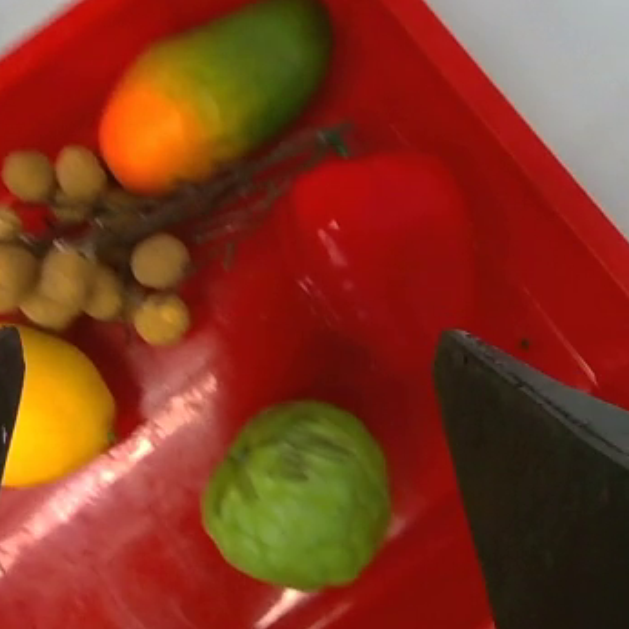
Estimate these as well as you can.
The real-world width of the green round fruit at [299, 493] is close to 6.8 cm.
The picture puts the lemon at a depth of 29.3 cm.
In the real scene, the green round fruit at [299, 493] and the lemon at [64, 422] are separated by 10.1 cm, point to point.
The range from the camera to the green round fruit at [299, 493] is 25.6 cm.
